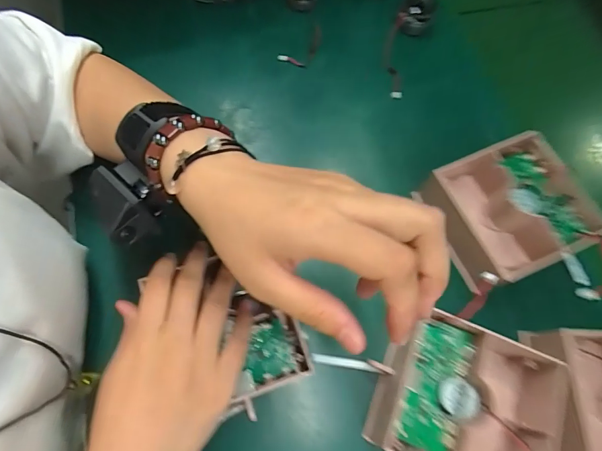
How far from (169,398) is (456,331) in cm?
20.5

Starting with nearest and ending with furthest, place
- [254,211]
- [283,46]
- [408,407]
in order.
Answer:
[254,211] → [408,407] → [283,46]

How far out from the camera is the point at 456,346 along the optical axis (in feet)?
0.955

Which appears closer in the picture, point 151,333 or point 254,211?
point 254,211

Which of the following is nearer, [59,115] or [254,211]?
[254,211]

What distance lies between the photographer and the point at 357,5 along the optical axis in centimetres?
42.4

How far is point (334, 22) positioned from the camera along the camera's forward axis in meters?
0.416

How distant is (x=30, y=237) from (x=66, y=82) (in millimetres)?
116

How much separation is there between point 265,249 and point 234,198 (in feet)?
0.105

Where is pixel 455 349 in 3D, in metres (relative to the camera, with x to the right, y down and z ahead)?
(0.111, 0.090, 0.290)

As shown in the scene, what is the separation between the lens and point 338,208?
0.167 meters

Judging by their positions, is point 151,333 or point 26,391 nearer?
point 26,391

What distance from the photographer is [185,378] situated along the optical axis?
0.747 ft

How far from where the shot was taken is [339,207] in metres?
0.168

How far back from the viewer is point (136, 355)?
9.13 inches

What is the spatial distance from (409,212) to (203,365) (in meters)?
0.155

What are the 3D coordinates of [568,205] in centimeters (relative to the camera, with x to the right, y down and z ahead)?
(21.7, -1.7, 33.0)

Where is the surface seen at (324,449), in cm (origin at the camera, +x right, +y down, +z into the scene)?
(3.5, 35.4, 61.9)

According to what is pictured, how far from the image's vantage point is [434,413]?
0.274 meters

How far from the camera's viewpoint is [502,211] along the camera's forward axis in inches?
12.94

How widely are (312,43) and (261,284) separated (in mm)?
318

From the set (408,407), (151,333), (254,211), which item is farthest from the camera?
(408,407)
